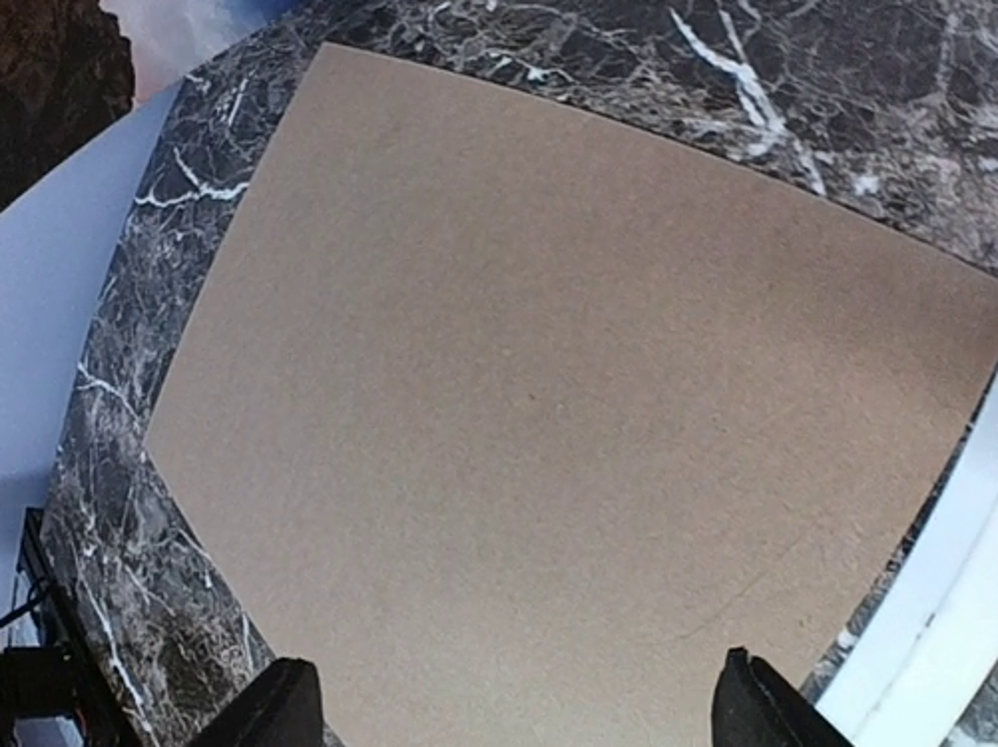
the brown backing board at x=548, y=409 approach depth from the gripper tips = 15.7 centimetres
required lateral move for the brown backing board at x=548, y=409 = right
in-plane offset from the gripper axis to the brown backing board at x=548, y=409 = right 1.1 centimetres, then down 4.2 centimetres
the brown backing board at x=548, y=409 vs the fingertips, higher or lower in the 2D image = higher
